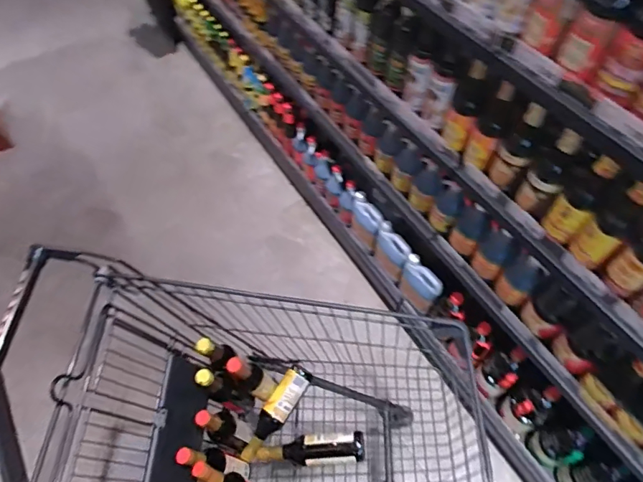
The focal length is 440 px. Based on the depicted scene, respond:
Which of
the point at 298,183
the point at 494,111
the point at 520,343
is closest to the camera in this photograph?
the point at 494,111

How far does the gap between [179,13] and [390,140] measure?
1.686m

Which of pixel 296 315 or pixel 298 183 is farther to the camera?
pixel 298 183

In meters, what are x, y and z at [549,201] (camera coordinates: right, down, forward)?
(0.437, -0.075, 0.838)

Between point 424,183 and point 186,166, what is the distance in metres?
1.350

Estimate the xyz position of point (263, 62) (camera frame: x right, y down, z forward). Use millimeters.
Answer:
(-230, -713, 1741)

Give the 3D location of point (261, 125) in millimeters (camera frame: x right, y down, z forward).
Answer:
(-278, -534, 2027)

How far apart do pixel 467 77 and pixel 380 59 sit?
286mm

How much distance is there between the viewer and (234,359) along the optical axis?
955 millimetres

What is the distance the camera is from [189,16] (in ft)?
7.468

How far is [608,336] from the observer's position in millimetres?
905

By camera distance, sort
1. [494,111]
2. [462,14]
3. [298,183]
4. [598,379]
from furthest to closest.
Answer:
[298,183] → [598,379] → [494,111] → [462,14]

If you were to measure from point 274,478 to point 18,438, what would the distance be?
1034mm

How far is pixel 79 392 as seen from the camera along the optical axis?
2.316ft

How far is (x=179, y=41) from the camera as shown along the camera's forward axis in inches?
102.82

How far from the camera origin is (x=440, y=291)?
136.7 cm

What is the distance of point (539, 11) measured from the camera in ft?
2.180

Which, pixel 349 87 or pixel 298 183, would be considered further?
pixel 298 183

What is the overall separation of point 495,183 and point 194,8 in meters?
1.866

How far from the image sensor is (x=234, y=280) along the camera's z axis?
1.952m

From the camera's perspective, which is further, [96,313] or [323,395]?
[323,395]

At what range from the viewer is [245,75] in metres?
1.977

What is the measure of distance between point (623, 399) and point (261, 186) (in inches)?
61.05
